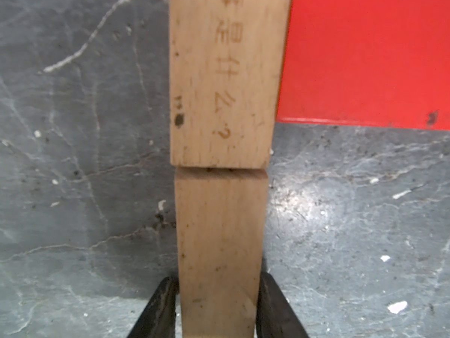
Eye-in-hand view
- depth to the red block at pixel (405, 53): 5.5 cm.
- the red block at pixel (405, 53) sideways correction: 4.1 cm to the right.
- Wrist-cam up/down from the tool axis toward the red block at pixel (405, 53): Up.
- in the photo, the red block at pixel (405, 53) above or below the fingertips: Above.
